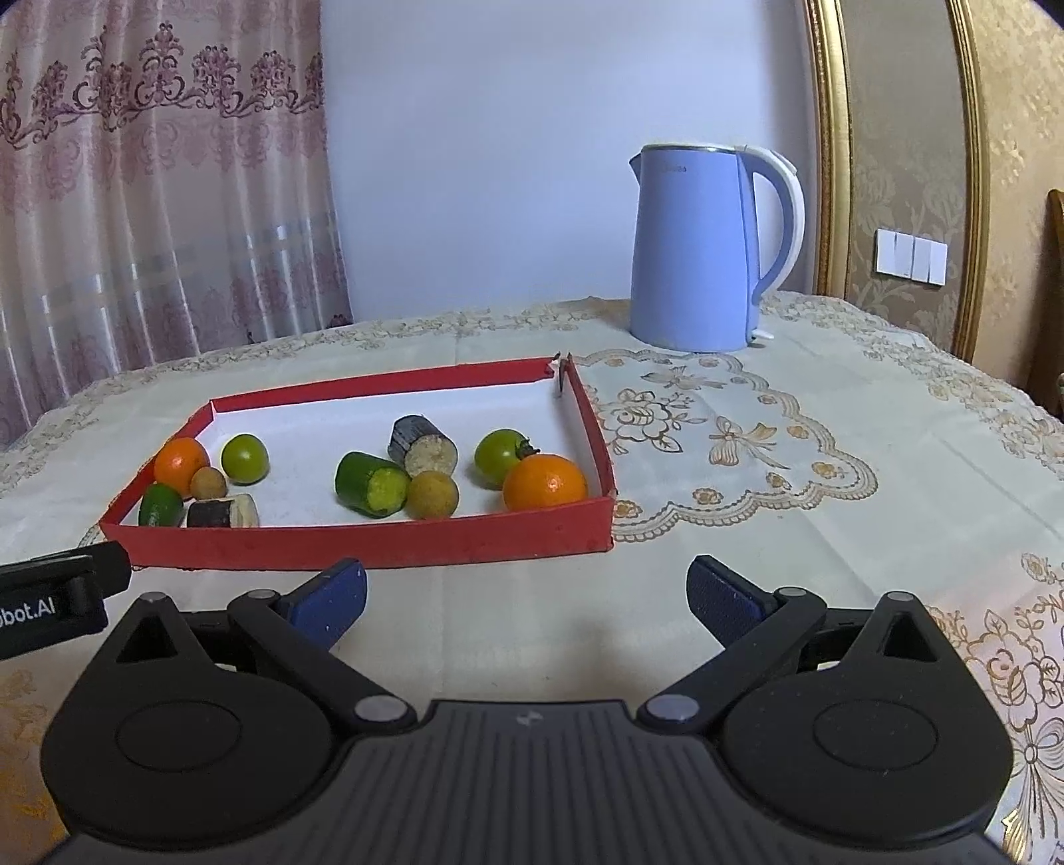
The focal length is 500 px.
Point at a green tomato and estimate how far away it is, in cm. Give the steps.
Position in the image: (500, 448)
Edges: (481, 473), (521, 434)
Size in pixels = √((521 − 481)² + (473 − 434)²) = 56 px
Actual size ≈ 3.3 cm
Depth = focal length × actual size / size in pixels = 500 × 3.3 / 56 = 29.5 cm
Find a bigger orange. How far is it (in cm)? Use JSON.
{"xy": [183, 458], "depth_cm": 28.7}
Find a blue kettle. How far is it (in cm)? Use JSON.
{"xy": [699, 283], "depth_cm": 49.1}
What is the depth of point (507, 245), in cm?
115.3
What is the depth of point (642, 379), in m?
0.448
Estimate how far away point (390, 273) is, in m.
1.278
